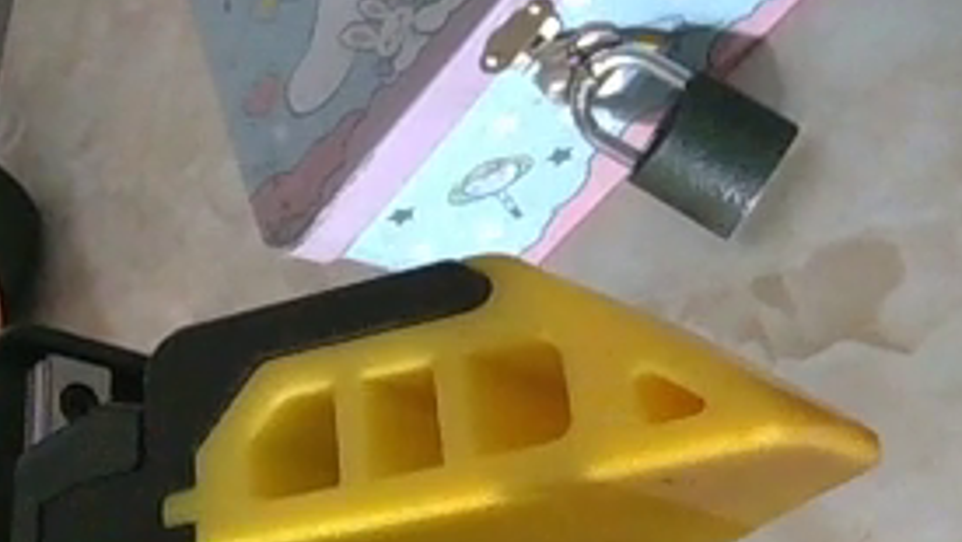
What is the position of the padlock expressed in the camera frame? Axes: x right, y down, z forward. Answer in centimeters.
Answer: (6.0, -3.0, 31.8)
